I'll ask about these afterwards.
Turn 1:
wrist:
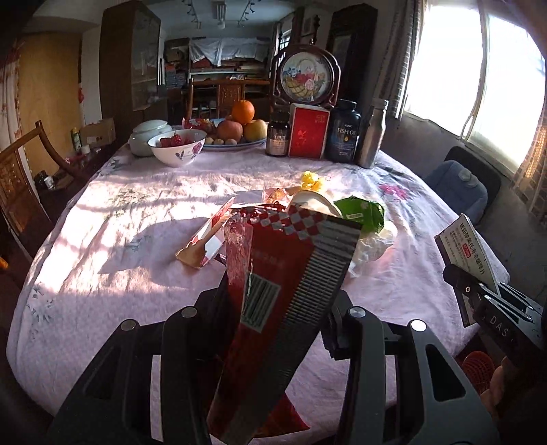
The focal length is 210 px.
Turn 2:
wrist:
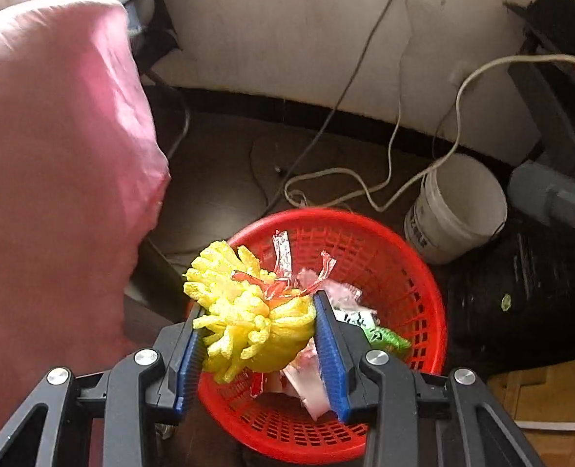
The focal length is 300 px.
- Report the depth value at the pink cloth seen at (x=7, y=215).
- around 100 millimetres
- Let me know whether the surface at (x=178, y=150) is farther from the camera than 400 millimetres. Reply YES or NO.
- YES
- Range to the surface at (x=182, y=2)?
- around 669 millimetres
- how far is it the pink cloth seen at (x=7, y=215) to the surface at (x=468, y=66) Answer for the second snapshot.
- around 1025 millimetres
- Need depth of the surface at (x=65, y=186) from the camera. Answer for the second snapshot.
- around 143 millimetres
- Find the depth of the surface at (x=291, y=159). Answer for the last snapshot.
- around 1016 millimetres
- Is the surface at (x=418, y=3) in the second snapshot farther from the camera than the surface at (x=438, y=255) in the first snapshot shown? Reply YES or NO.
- YES
